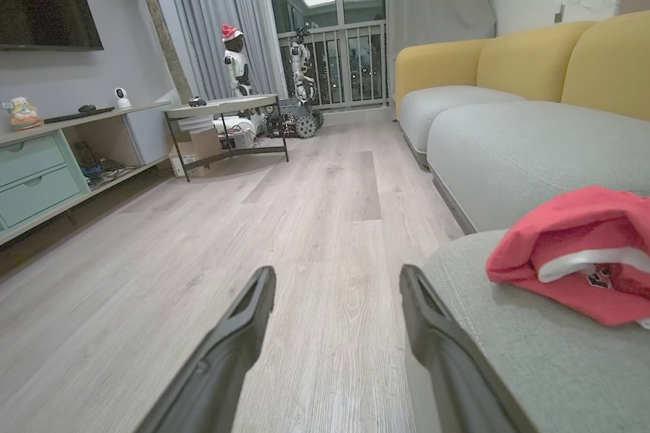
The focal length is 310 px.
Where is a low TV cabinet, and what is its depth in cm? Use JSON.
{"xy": [15, 174], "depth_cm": 127.8}
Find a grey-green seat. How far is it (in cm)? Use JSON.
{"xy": [560, 370], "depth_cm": 25.2}
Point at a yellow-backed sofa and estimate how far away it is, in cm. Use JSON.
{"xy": [560, 69], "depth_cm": 150.1}
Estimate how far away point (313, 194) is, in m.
1.720
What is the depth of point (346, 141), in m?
2.845
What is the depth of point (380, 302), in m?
0.882
